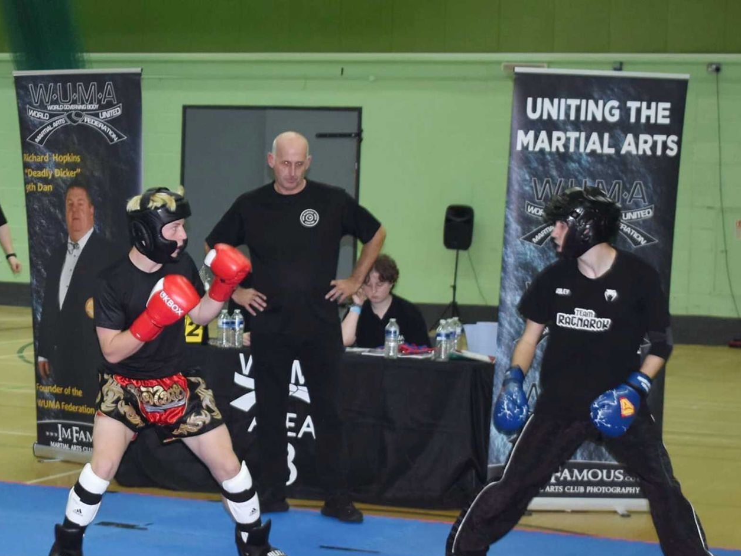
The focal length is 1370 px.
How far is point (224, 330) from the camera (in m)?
7.89
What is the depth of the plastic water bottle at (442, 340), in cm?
763.3
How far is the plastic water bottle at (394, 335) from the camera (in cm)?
769.1
